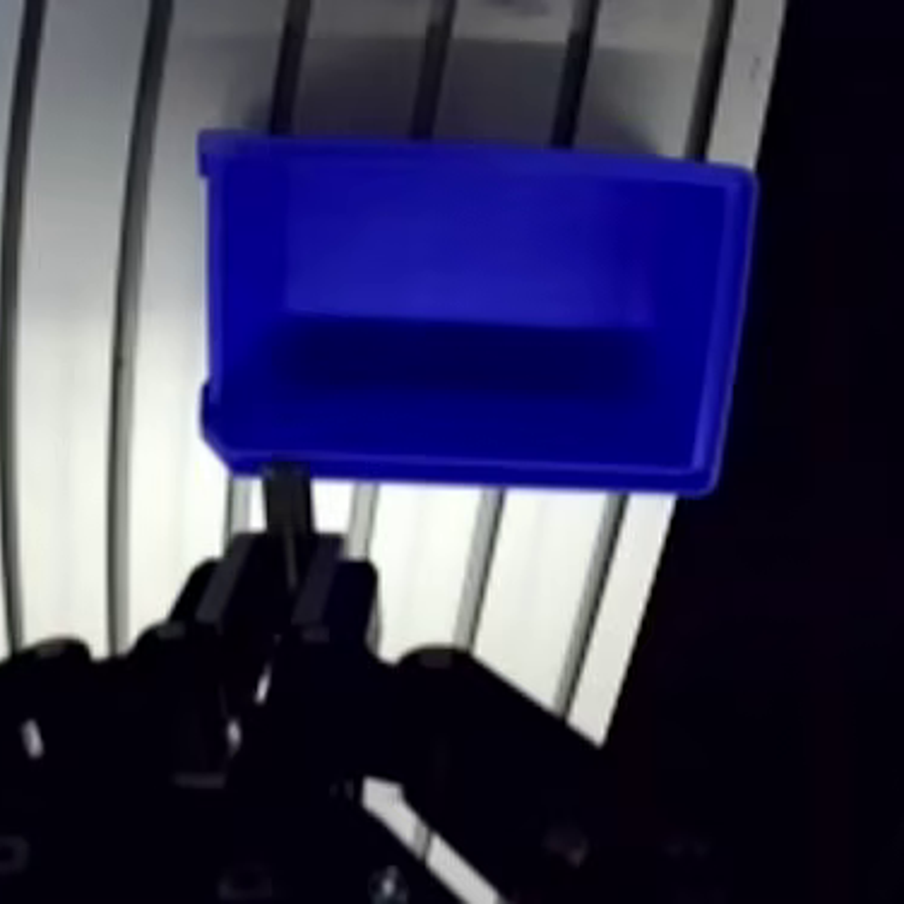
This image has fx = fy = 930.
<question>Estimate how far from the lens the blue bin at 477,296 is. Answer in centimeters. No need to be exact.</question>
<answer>about 33 cm</answer>
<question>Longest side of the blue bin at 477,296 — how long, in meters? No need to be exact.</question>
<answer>about 0.17 m</answer>
